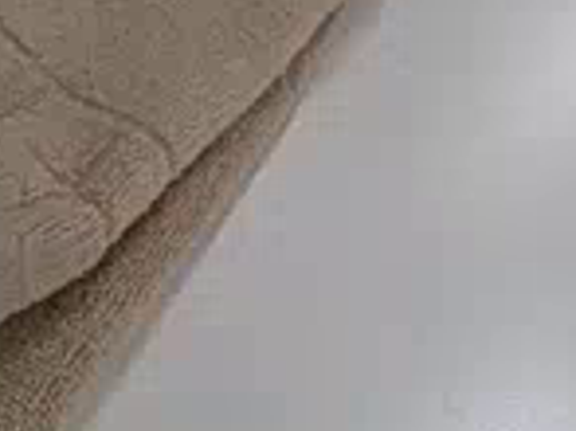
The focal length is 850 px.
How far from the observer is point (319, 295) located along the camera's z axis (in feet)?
0.87

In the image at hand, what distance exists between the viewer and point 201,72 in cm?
26.6

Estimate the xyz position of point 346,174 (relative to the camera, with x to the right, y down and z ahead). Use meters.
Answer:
(0.018, -0.014, 0.299)

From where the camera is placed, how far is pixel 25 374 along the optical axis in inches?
7.89

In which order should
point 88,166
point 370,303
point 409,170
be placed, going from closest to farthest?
point 88,166, point 370,303, point 409,170

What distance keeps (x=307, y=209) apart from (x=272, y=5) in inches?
2.98

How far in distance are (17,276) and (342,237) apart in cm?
11.9

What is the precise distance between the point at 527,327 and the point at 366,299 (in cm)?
6.6

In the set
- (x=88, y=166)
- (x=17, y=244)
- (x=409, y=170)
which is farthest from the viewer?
(x=409, y=170)

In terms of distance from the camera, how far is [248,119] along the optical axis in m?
0.28

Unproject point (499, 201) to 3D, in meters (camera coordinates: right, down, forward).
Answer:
(0.076, -0.006, 0.335)

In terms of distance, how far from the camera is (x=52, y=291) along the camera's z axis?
206mm

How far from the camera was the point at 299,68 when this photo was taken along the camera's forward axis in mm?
311

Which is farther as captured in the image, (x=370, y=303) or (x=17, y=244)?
(x=370, y=303)

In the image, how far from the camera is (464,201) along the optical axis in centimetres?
32.4

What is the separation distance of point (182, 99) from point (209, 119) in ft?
0.03

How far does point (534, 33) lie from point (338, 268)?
0.19 metres

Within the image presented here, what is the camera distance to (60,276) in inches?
8.12

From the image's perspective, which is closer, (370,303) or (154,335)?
(154,335)

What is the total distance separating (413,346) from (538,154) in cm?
12.4

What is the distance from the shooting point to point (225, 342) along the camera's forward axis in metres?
0.24

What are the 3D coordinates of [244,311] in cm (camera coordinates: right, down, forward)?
(-1.3, 2.7, 24.8)
